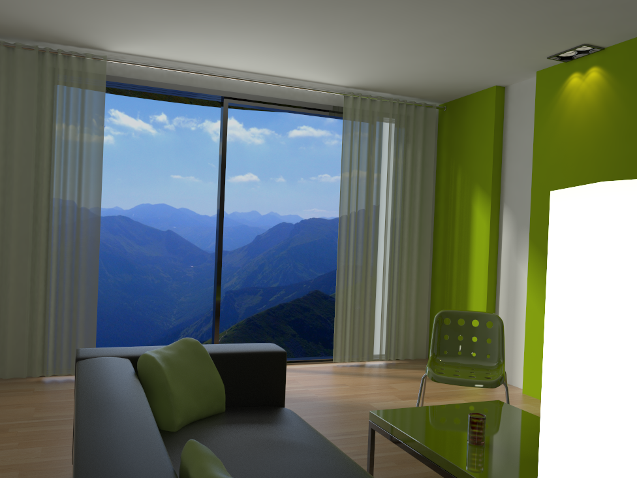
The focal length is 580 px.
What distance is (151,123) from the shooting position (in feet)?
35.8

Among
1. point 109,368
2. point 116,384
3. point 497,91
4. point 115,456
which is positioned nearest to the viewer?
point 115,456

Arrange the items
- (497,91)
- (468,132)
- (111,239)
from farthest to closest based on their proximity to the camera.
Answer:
(111,239) > (468,132) > (497,91)

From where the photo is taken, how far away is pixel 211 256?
11348mm

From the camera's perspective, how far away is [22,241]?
4463 millimetres

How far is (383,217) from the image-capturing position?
5.65 metres

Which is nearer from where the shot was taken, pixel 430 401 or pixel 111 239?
pixel 430 401

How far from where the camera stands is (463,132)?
221 inches

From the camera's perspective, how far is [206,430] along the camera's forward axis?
2395mm

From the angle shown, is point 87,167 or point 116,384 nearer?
point 116,384

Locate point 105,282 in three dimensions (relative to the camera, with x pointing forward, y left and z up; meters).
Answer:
(10.59, 3.91, -0.80)

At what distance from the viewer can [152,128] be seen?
1092 cm

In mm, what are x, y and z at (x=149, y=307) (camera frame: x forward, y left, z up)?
(10953, 3200, -1294)

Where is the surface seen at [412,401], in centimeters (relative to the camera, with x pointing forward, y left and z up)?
(436, -71, -123)

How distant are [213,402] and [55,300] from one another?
2.54 metres

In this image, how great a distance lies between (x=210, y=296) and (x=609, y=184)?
11328 millimetres

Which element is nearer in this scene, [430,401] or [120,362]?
[120,362]

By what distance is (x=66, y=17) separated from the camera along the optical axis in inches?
155

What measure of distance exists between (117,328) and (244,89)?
695 cm

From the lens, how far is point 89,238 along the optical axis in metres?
4.65

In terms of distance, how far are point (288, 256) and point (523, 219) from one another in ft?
23.1

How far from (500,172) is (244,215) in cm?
698

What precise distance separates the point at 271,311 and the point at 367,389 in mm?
7030
